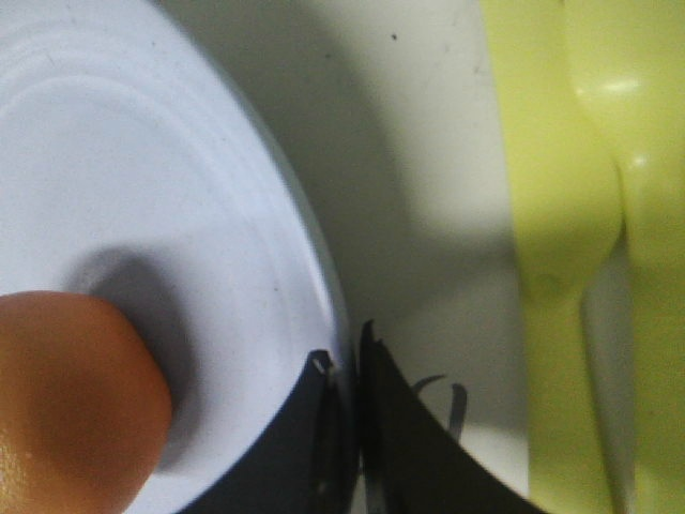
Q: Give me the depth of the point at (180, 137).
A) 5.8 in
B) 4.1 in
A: A) 5.8 in
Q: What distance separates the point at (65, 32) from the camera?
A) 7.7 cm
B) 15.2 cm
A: B) 15.2 cm
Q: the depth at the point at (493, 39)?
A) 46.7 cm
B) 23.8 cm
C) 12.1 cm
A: C) 12.1 cm
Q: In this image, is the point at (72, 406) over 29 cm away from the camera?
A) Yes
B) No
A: B) No
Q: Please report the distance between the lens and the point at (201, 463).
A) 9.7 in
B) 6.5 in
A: B) 6.5 in
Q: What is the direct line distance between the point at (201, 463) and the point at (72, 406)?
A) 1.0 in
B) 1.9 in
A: B) 1.9 in
